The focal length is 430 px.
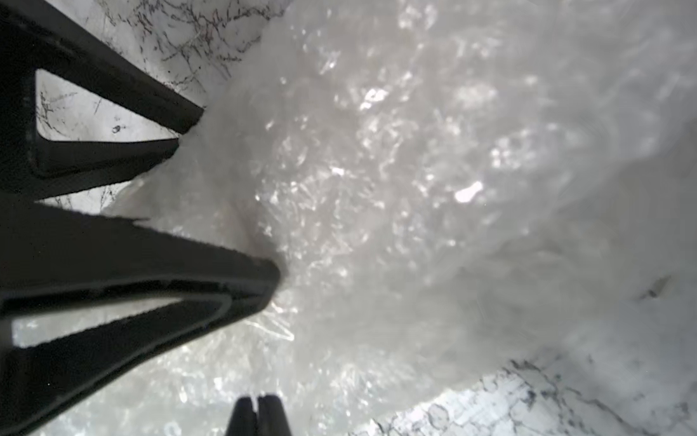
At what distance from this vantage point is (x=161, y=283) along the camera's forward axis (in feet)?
0.270

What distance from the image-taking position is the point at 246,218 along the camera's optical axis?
0.365 feet

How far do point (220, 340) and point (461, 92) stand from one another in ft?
0.269

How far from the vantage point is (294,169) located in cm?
10.5

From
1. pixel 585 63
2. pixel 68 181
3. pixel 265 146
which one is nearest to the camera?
pixel 585 63

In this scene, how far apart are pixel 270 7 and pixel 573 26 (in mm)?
124

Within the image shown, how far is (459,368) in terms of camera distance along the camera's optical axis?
0.146 metres

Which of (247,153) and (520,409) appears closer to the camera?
(247,153)

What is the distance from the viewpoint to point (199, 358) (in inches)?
4.47

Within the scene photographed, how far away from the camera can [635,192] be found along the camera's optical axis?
130 millimetres

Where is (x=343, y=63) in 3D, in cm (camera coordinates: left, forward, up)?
(0.2, 9.7, 3.3)

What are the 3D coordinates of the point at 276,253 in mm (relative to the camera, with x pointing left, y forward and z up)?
(19, 110, -8)

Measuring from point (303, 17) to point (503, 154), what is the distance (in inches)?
2.05

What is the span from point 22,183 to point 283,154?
0.289 feet

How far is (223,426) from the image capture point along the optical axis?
12.3cm

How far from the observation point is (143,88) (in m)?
0.114

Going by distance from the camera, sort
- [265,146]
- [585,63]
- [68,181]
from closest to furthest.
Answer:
1. [585,63]
2. [265,146]
3. [68,181]

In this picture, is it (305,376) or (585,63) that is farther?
(305,376)

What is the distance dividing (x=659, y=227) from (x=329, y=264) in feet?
0.287

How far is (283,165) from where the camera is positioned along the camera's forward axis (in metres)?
0.106

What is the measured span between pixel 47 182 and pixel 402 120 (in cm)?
11.2

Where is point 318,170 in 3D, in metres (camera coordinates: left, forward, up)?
(0.008, 0.104, 0.011)

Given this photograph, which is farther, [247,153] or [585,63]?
[247,153]
